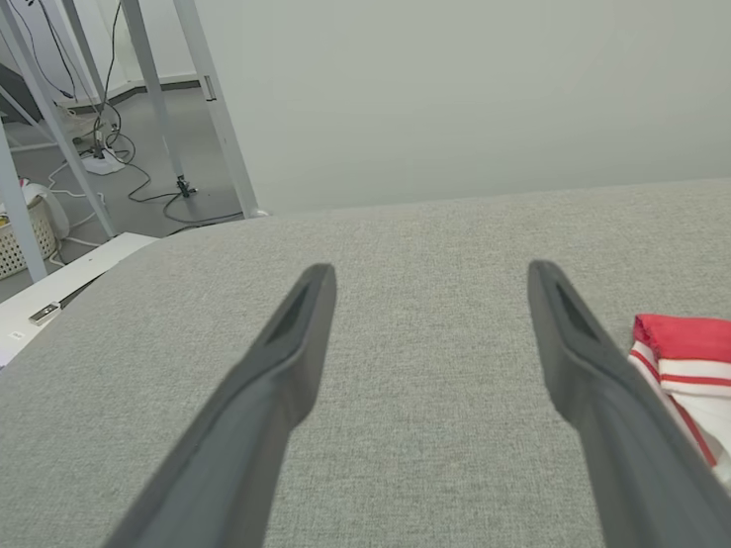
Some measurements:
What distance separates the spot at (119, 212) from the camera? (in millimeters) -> 1485mm
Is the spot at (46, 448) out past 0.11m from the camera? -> yes
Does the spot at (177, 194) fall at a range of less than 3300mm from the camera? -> yes
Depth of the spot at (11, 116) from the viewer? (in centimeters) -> 230.5cm
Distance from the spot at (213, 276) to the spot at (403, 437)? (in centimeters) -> 22.4cm
